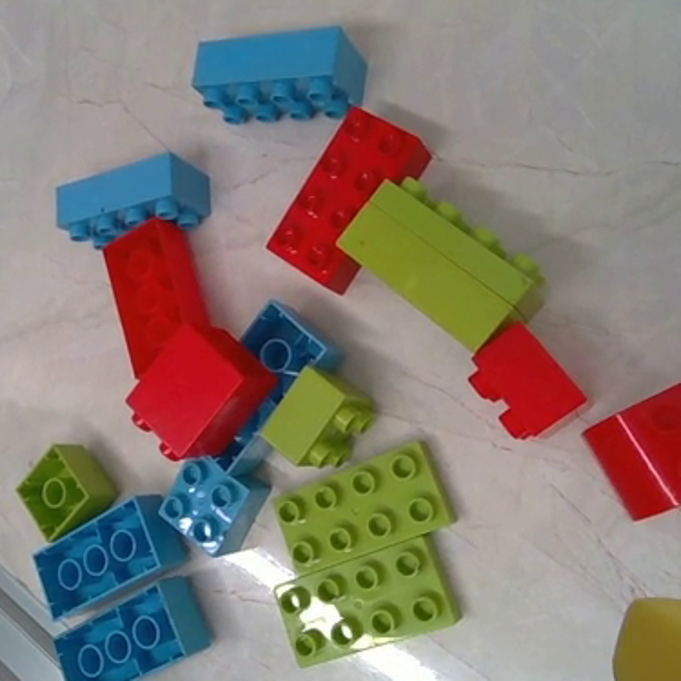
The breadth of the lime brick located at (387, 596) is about 1.2 inches.
